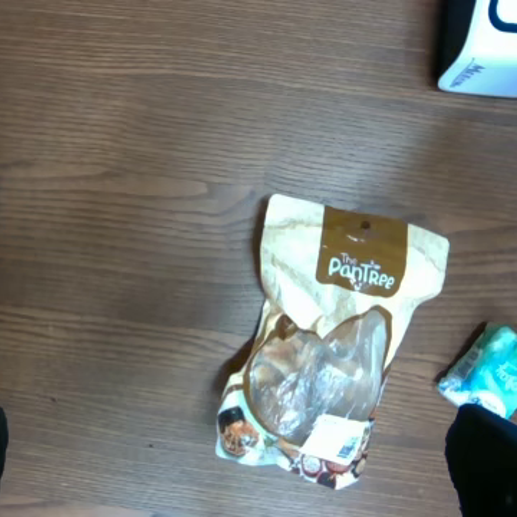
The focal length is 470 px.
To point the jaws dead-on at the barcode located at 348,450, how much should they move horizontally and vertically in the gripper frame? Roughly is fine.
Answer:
Right by 10 cm / down by 23 cm
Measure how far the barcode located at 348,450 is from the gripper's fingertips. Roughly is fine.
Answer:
32 cm
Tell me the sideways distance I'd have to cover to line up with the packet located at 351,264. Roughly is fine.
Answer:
Right by 10 cm
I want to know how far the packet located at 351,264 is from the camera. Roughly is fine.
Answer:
35 cm
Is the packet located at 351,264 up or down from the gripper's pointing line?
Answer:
Down
